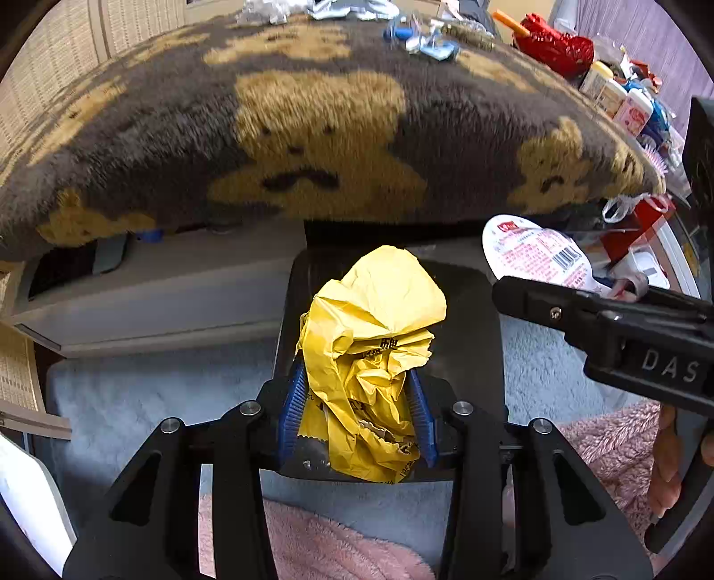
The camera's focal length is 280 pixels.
The actual distance between the spot at pixel (130, 231) and the spot at pixel (489, 181) is close to 24 centimetres.
Relative to the camera, the spot at pixel (489, 181) sits at a depth of 16 centimetres.
From the lens, the spot at pixel (159, 252) is about 23 centimetres away.
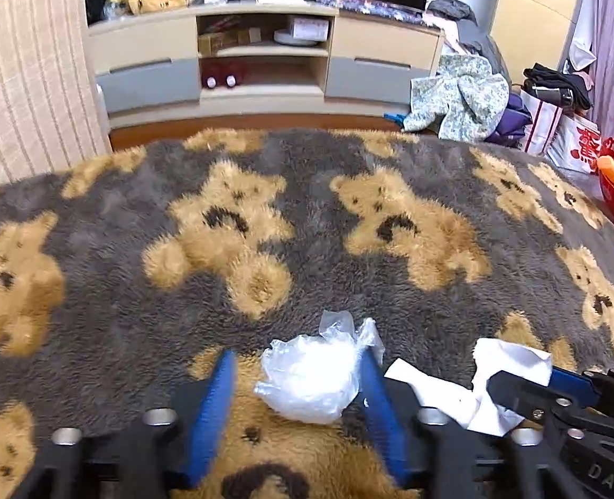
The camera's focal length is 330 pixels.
The actual distance between the spot at pixel (408, 247) and the spot at pixel (112, 67) is close to 131 centimetres.
Relative to the camera, the spot at pixel (317, 113) sits at a depth of 131 centimetres.
From the lens, the spot at pixel (439, 311) is about 18 centimetres away.
